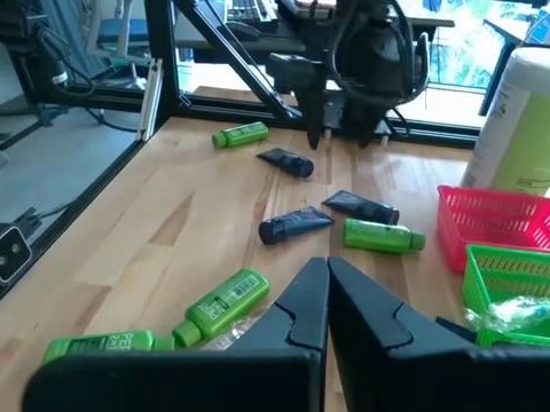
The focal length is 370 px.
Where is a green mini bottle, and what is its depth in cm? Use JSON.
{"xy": [134, 339], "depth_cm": 30.1}
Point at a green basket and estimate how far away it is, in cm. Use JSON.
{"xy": [509, 274], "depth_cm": 39.4}
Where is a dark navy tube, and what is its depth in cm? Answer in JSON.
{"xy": [307, 219], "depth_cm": 46.8}
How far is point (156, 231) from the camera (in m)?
0.446
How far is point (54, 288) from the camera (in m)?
0.364
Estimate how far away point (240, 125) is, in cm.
70.8
